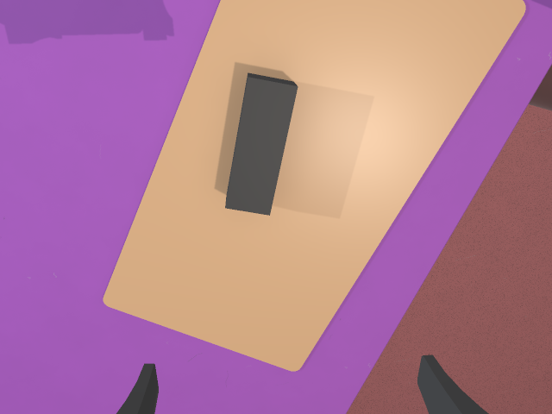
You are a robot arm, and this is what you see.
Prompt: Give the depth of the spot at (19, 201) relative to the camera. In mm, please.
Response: The spot at (19, 201) is at a depth of 430 millimetres.

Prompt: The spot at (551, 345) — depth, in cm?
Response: From the lens, the spot at (551, 345) is about 146.3 centimetres away.

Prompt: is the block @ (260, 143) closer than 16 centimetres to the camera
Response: No.

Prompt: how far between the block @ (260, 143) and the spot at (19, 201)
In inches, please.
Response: Between the block @ (260, 143) and the spot at (19, 201), the distance is 9.8 inches.

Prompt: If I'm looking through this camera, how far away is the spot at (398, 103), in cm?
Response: Along the camera's viewing axis, the spot at (398, 103) is 41.7 centimetres out.

